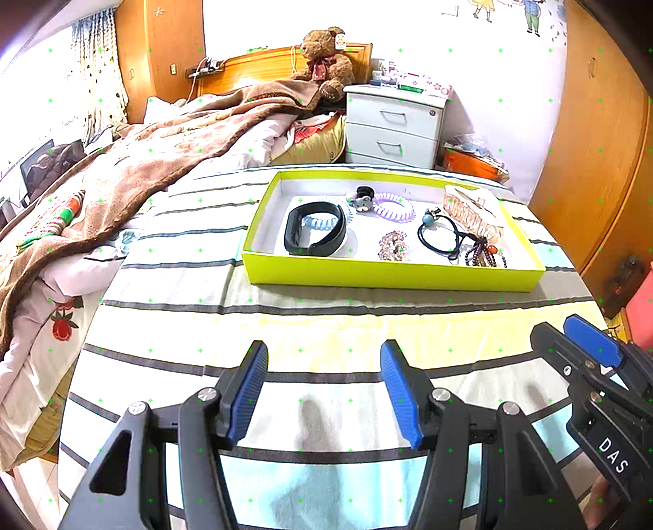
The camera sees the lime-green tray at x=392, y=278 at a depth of eighteen centimetres.
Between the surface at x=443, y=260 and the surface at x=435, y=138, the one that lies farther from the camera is the surface at x=435, y=138.
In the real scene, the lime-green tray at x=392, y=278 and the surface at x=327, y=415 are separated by eleven centimetres, point to point.
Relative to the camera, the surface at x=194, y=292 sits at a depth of nineteen centimetres.
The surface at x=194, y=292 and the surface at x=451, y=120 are one hundred forty-one centimetres apart.
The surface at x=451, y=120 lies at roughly one hundred centimetres from the camera.
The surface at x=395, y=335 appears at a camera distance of seventeen centimetres.
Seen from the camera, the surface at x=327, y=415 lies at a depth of thirteen centimetres.
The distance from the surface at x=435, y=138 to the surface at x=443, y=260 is eighty-three centimetres.
